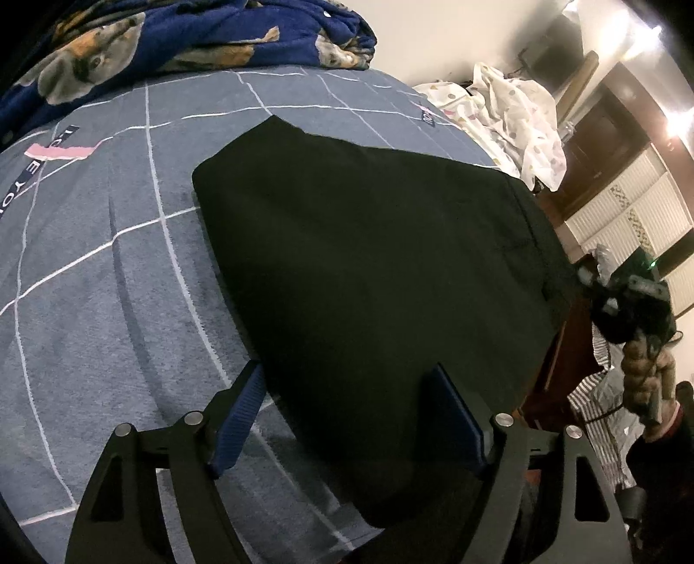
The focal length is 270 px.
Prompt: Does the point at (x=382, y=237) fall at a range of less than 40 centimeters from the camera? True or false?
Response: True.

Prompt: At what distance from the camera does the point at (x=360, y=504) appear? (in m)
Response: 0.100 meters.

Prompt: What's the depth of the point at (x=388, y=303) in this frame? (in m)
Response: 0.132 meters.

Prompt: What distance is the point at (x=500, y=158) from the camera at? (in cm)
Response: 65.9 centimeters.

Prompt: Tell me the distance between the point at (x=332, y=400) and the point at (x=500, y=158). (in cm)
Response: 87.5 centimeters.

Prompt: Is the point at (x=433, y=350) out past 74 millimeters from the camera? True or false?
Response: True.

